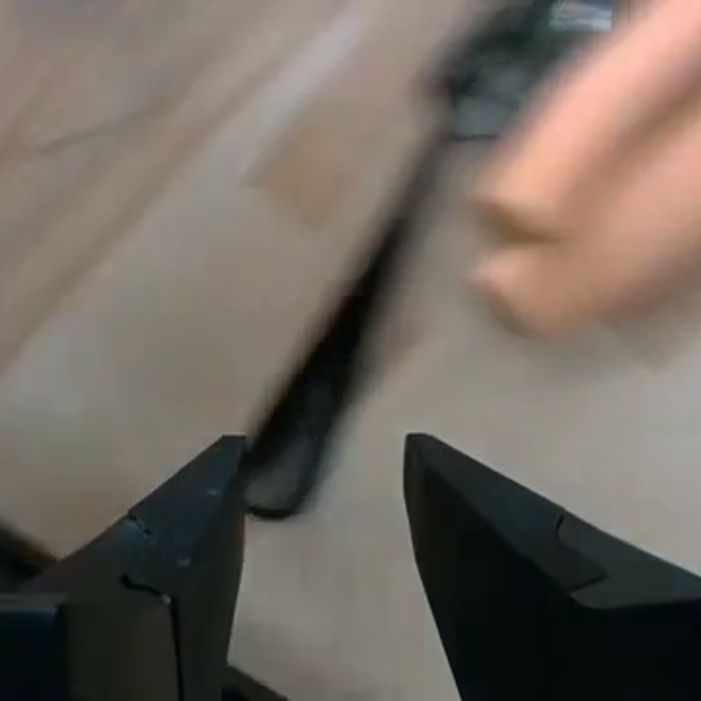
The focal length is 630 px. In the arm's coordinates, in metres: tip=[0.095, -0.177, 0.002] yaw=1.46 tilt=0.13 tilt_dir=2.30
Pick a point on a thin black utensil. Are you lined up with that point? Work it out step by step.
Thin black utensil: pixel (326, 370)
Where the gripper would land: (315, 428)
Gap right in the picture ≈ 0.003 m
Gap up in the picture ≈ 0.012 m
Picture right, in the arm's axes = (cos(yaw), sin(yaw)) = (cos(1.46), sin(1.46)) = (0.111, 0.994)
Picture up, in the arm's axes = (-sin(yaw), cos(yaw)) = (-0.994, 0.111)
Move = gap right × picture right + gap up × picture up = 0.003 × (0.111, 0.994) + 0.012 × (-0.994, 0.111) = (-0.012, 0.004) m
New position = tip + move = (0.095, -0.177) + (-0.012, 0.004) = (0.083, -0.173) m
Distance to move = √((-0.012)² + 0.004²) = 0.013 m
Lined up (within 0.02 m)? 0.013 < 0.02, so yes
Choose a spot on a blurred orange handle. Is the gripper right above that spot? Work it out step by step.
Blurred orange handle: pixel (659, 166)
Where the gripper would land: (315, 428)
Gap right in the picture ≈ 0.058 m
Gap up in the picture ≈ 0.051 m
Picture right, in the arm's axes = (cos(yaw), sin(yaw)) = (cos(1.46), sin(1.46)) = (0.111, 0.994)
Picture up, in the arm's axes = (-sin(yaw), cos(yaw)) = (-0.994, 0.111)
Move = gap right × picture right + gap up × picture up = 0.058 × (0.111, 0.994) + 0.051 × (-0.994, 0.111) = (-0.044, 0.063) m
New position = tip + move = (0.095, -0.177) + (-0.044, 0.063) = (0.051, -0.114) m
Distance to move = √((-0.044)² + 0.063²) = 0.077 m
Lined up (within 0.02 m)? 0.077 ≥ 0.02, so no
